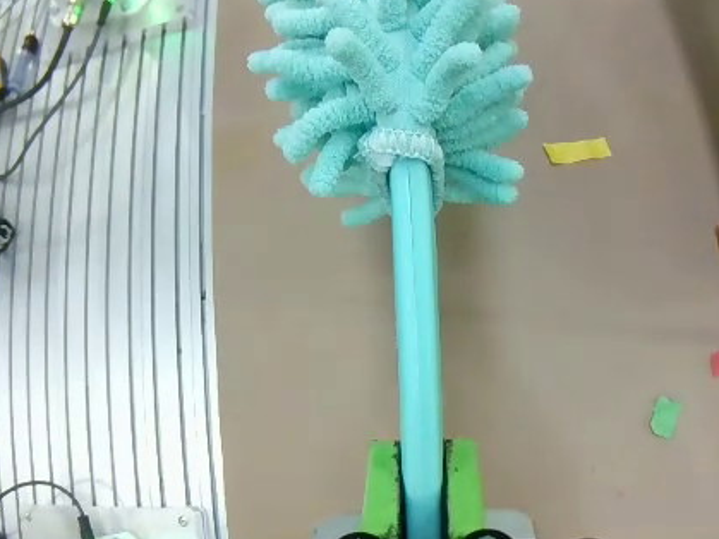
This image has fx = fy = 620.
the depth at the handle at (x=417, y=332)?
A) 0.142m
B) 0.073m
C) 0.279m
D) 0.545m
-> A)
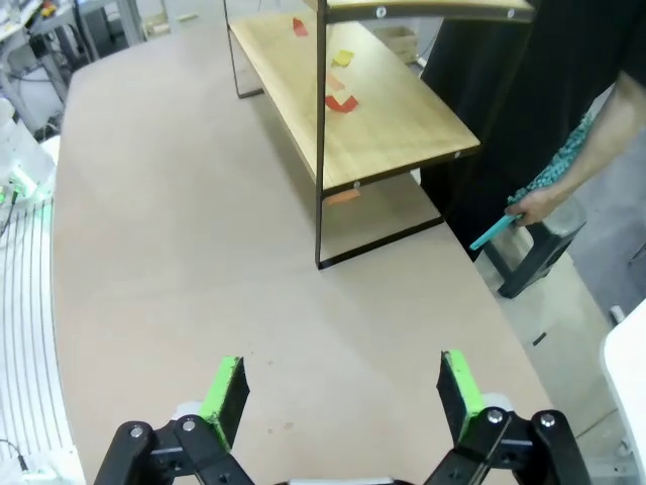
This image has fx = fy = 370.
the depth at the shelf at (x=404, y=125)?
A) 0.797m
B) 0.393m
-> B)
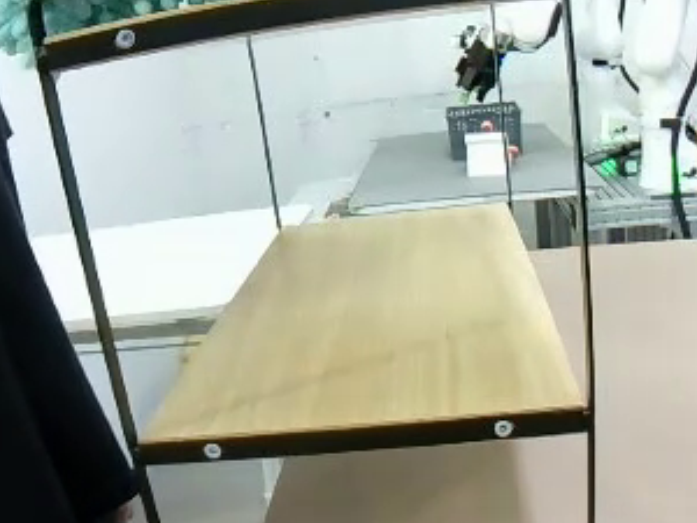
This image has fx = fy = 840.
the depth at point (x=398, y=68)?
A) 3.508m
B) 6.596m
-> A)
